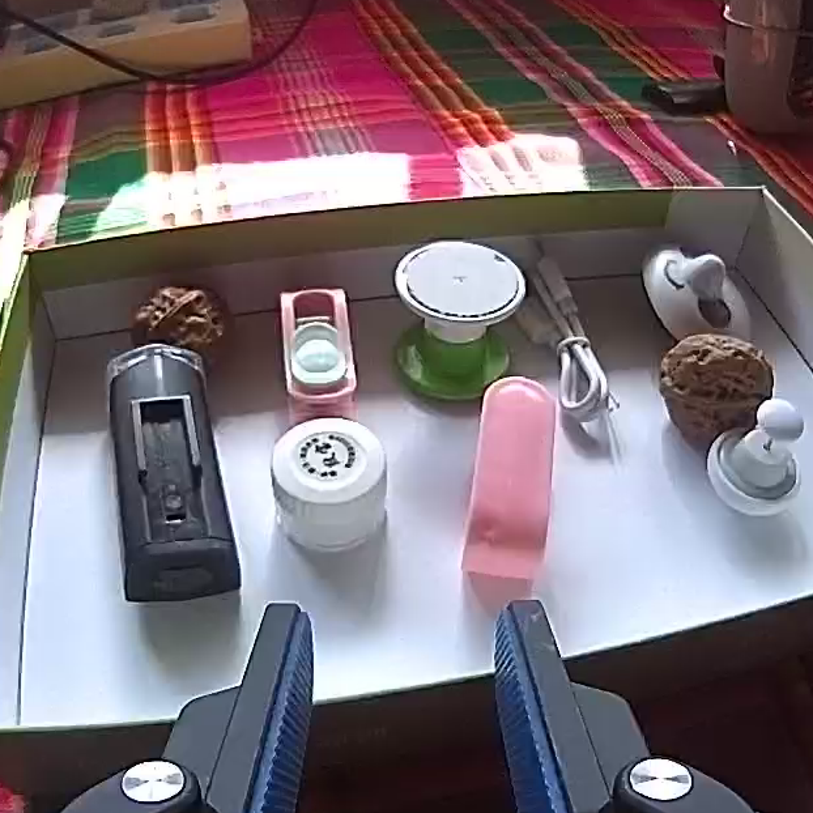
Question: Toward which side of the image, left or right, must the power strip move to be horizontally centred?
Answer: right

Question: The white round jar is fixed in place; which horizontal direction should the white-and-green stand at <456, 316> be shifted to reach it?
Answer: left

Question: For the white-and-green stand at <456, 316> to end up at the smaller pink case at <318, 349>, does it shift right or left?
Answer: left

Question: If someone slid the white round jar over to the smaller pink case at <318, 349>, would it travel up or down in the frame?
Answer: up

